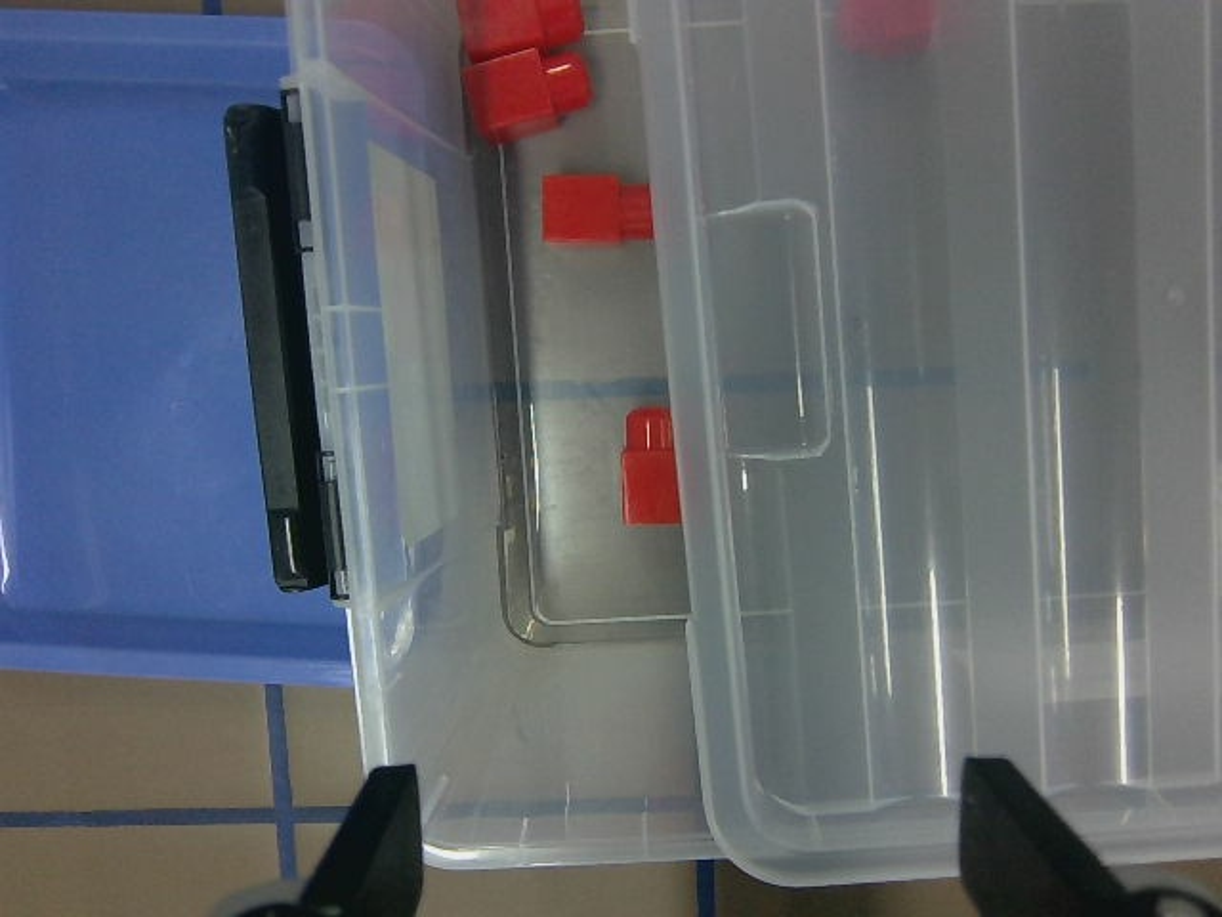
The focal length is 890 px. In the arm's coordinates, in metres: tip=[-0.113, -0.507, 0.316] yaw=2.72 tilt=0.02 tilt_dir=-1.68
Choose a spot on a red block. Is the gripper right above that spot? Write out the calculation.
Red block: pixel (644, 465)
Going straight down, the gripper lands at: (650, 527)
Gap right in the picture ≈ -0.002 m
Gap up in the picture ≈ 0.032 m
Picture right, in the arm's axes = (cos(yaw), sin(yaw)) = (cos(2.72), sin(2.72)) = (-0.912, 0.409)
Picture up, in the arm's axes = (-sin(yaw), cos(yaw)) = (-0.409, -0.912)
Move = gap right × picture right + gap up × picture up = -0.002 × (-0.912, 0.409) + 0.032 × (-0.409, -0.912) = (-0.011, -0.030) m
New position = tip + move = (-0.113, -0.507) + (-0.011, -0.030) = (-0.124, -0.537) m
Distance to move = √((-0.011)² + (-0.030)²) = 0.032 m
Lined up (within 0.02 m)? 0.032 ≥ 0.02, so no
